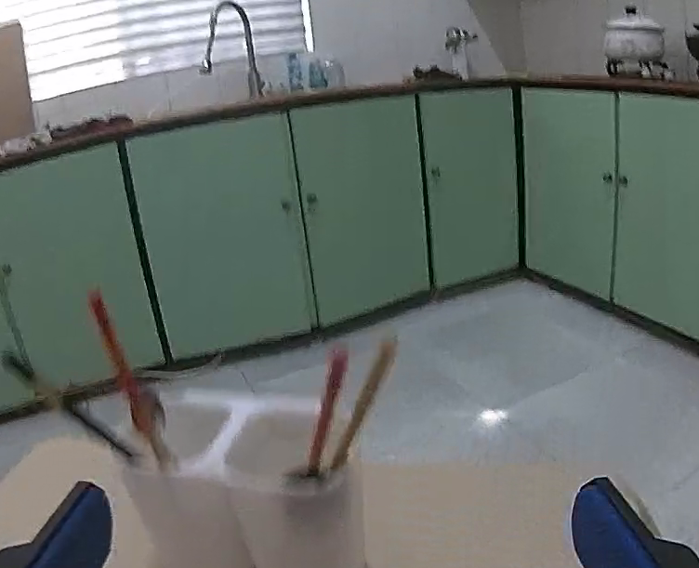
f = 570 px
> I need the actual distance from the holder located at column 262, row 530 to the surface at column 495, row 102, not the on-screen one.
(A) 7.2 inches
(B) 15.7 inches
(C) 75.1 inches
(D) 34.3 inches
(C)
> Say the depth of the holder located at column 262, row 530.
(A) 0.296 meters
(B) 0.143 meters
(A)
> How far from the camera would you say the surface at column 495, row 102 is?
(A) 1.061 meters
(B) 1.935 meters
(B)
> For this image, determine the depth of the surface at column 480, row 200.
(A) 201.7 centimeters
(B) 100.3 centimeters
(A)
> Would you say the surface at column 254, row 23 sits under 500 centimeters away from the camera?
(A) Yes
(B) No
(A)
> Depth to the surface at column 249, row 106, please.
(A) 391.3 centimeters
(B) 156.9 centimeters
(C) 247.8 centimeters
(B)
